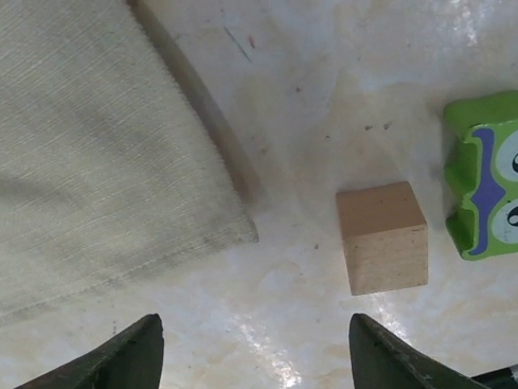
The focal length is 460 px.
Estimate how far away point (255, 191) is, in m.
0.16
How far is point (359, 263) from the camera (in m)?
0.14
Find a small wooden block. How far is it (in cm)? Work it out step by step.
Location: (381, 217)
Edge pixels: (377, 187), (393, 290)
Size in pixels = √((393 - 377)² + (290 - 187)²) = 104 px
Actual size ≈ 3.4 cm
Depth = focal length × actual size / size in pixels = 460 × 3.4 / 104 = 15.0 cm
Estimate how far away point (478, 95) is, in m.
0.13
